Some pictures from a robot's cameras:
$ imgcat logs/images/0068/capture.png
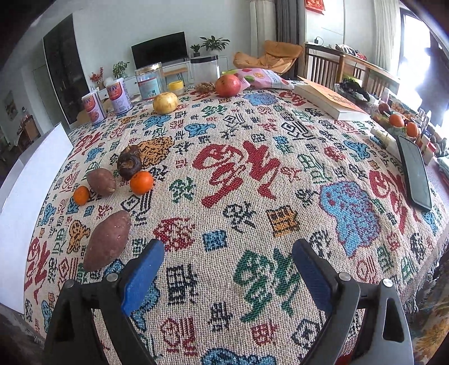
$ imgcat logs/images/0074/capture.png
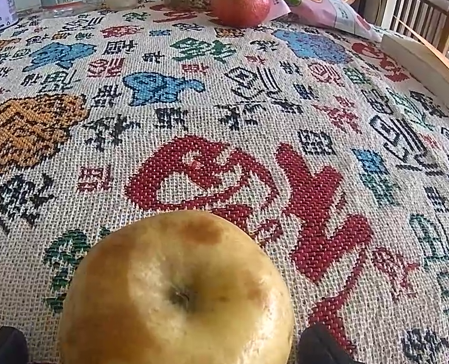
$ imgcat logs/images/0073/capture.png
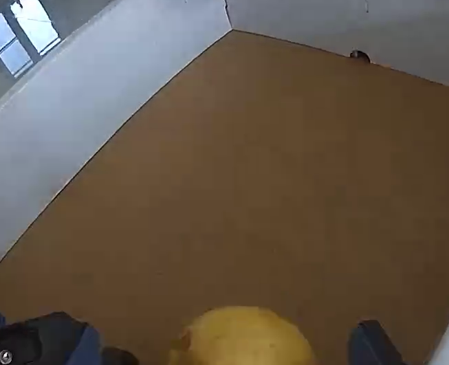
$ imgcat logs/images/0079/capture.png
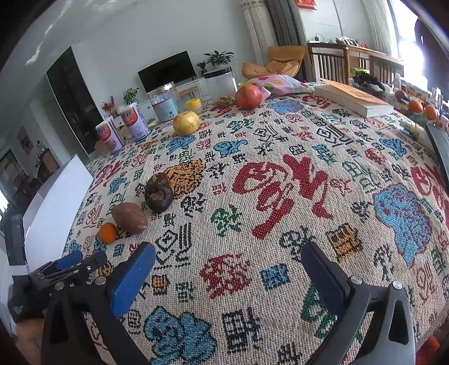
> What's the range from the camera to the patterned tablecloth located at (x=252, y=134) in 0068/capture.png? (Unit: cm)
28 centimeters, roughly.
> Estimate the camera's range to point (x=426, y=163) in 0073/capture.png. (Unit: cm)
Estimated at 25 centimeters.
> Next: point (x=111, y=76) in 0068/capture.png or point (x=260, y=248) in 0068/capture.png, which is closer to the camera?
Closer: point (x=260, y=248) in 0068/capture.png
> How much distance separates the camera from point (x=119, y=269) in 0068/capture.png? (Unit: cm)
Roughly 15 centimeters from the viewpoint.
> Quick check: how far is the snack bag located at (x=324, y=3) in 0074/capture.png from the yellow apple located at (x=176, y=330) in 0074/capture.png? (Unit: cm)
I'd say 45 centimeters.
